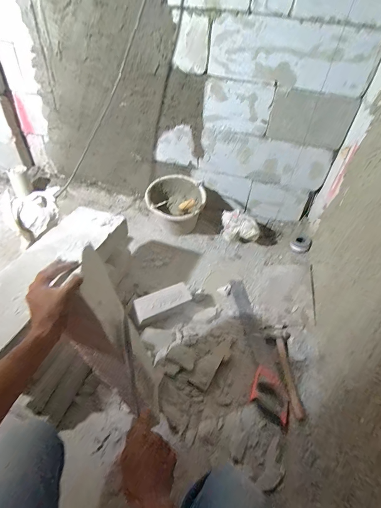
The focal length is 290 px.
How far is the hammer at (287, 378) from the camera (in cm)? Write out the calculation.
Opposite edges: (271, 326), (305, 418)
True size across the line of sight ≈ 32.7 cm
Size in the image = √((305 − 271)² + (418 − 326)²) = 98 px
Distance from the camera = focal length × true size ÷ size in the image = 290 × 32.7 ÷ 98 = 96.8 cm
